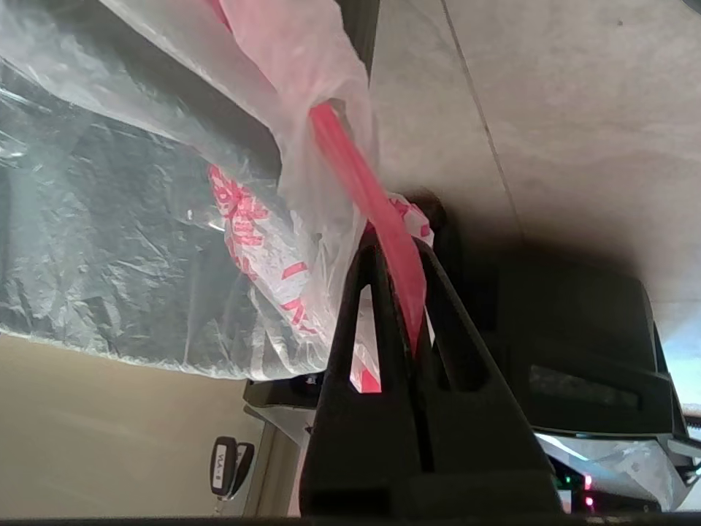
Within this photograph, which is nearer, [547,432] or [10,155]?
[10,155]

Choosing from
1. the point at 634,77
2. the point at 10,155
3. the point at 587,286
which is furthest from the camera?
the point at 587,286

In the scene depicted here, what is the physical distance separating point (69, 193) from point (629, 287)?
56.3 centimetres

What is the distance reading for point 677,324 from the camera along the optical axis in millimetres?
686

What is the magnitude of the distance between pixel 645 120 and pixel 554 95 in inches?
3.23

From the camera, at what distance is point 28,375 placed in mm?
1054

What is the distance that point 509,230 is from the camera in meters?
0.556

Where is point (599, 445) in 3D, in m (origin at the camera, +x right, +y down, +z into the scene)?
(0.207, 0.152, 0.384)

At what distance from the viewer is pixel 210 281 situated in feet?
0.794

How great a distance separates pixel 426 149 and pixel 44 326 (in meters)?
0.346

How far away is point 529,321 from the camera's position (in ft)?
1.540

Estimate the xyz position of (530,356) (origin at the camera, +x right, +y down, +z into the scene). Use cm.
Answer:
(14.8, 7.7, 38.4)

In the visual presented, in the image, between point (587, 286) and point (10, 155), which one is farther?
point (587, 286)

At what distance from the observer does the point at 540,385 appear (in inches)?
14.70

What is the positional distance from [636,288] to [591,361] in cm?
19.2

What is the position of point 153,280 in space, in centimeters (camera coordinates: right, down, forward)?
(-10.2, 0.9, 24.2)

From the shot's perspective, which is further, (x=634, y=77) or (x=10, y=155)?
(x=634, y=77)

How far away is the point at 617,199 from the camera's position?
1.556 feet

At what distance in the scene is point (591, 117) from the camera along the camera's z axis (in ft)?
1.274

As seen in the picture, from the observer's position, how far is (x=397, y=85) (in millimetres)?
390

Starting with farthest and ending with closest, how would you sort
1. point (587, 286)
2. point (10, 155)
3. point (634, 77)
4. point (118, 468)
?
point (118, 468) > point (587, 286) > point (634, 77) > point (10, 155)

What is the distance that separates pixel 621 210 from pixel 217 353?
1.461ft

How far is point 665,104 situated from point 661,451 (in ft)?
1.020
